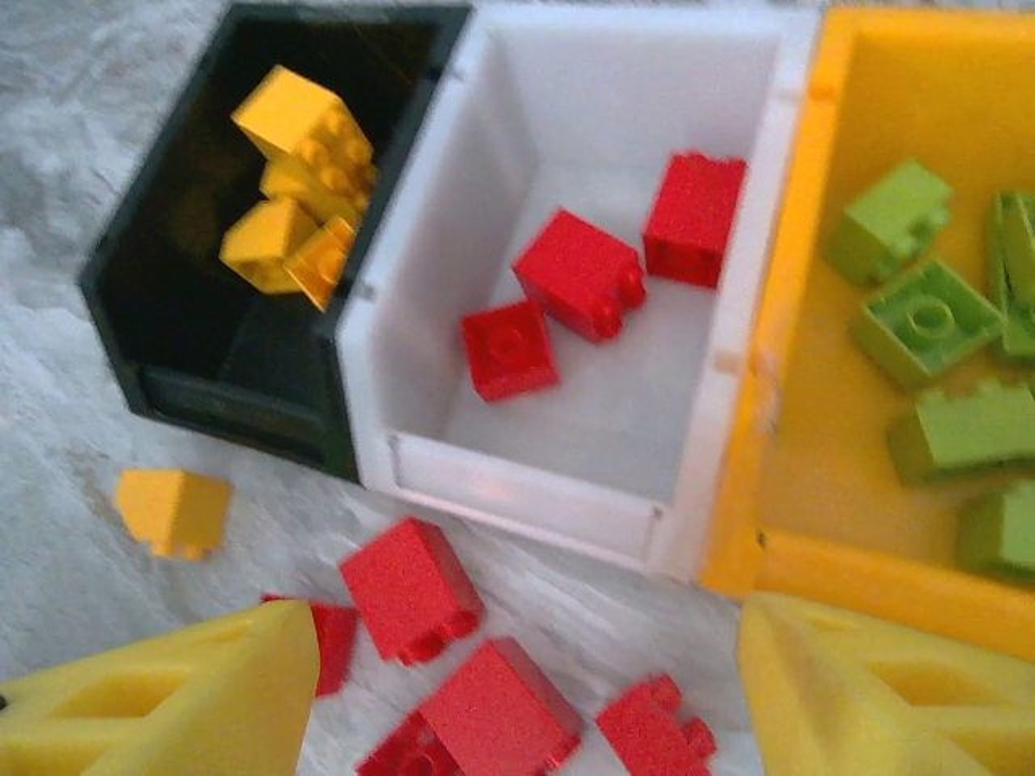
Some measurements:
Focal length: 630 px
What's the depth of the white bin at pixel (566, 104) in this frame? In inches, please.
9.8 in.
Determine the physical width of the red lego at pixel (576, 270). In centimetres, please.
4.4 cm.
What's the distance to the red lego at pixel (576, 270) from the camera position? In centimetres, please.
23.6 cm.
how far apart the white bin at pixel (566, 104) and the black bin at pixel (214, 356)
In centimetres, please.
19.3 cm.
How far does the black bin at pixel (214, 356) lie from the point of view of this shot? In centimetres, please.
29.2 cm.
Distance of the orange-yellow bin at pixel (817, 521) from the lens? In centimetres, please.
21.5 cm.
